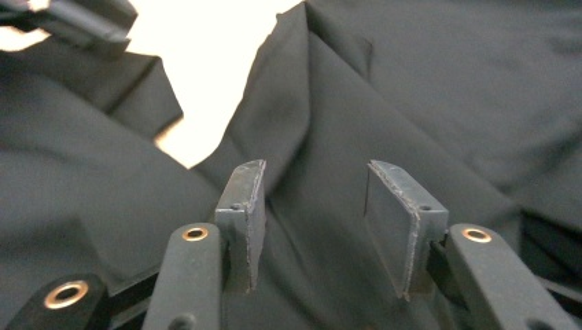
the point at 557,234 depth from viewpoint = 0.139 m
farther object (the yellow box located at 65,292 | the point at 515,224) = not in view
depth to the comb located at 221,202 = not in view
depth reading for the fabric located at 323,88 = 0.201 m
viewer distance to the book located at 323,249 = book not found
